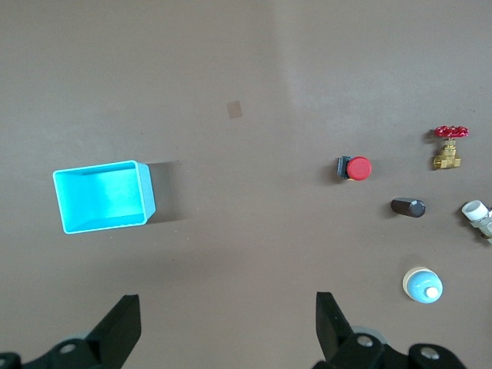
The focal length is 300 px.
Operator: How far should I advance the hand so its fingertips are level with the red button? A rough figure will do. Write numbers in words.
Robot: Thirty-two centimetres
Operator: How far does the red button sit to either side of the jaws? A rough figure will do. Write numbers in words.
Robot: Nineteen centimetres right
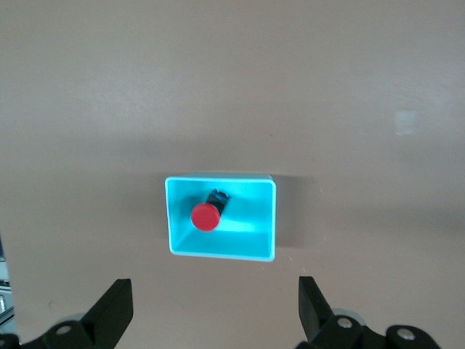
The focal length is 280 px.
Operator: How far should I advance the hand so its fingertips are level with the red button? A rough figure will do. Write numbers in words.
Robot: Twenty centimetres
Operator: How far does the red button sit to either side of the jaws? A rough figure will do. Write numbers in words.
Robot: Three centimetres left
